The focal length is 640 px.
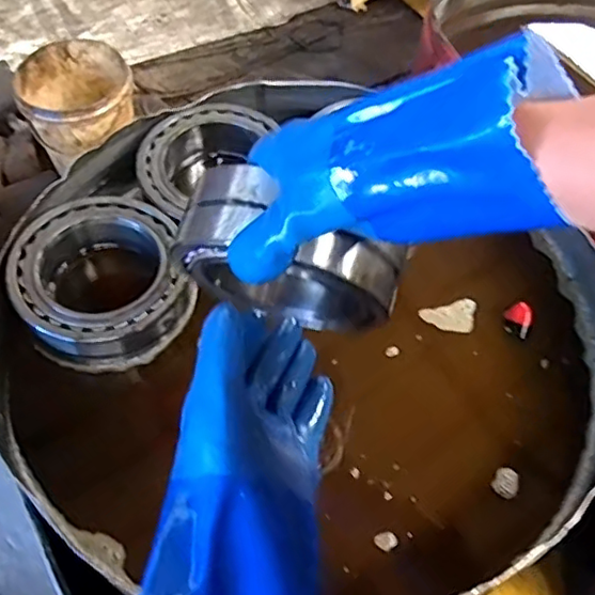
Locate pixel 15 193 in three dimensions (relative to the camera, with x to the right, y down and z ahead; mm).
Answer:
(-461, -169, 1044)

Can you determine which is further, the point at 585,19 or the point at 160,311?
the point at 585,19

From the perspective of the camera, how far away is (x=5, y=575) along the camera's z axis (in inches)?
26.50

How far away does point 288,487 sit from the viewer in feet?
1.150

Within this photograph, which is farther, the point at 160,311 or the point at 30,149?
the point at 30,149

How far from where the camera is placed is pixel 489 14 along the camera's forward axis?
1.063 metres

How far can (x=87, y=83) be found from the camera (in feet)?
3.405

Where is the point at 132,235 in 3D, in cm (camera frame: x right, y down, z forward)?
(-16.3, -6.1, 63.3)

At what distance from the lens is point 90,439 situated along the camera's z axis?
67.5 centimetres

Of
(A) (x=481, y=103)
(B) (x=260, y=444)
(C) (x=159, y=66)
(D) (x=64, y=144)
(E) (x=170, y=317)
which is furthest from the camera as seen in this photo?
(C) (x=159, y=66)

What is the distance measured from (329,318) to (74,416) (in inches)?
12.25

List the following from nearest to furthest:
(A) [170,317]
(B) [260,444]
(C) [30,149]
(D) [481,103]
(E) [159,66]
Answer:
(D) [481,103] → (B) [260,444] → (A) [170,317] → (C) [30,149] → (E) [159,66]

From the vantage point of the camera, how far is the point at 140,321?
0.575 metres

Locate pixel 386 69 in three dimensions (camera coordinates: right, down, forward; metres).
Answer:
(0.181, -0.465, 1.307)

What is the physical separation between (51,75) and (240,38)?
47.6 centimetres

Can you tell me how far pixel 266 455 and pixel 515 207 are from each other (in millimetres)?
188

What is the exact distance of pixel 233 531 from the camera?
0.316 meters

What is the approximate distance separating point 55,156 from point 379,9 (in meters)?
0.811

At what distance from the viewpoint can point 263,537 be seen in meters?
0.318

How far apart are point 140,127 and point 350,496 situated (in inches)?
17.66

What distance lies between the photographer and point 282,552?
0.319 meters

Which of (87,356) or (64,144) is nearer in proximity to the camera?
(87,356)

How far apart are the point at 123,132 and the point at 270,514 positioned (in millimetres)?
496
